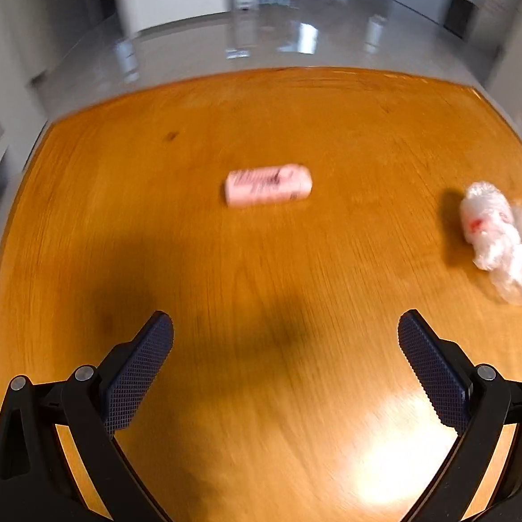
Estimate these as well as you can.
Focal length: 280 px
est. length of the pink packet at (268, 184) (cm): 7
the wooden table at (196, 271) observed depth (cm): 19
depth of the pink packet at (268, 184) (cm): 21
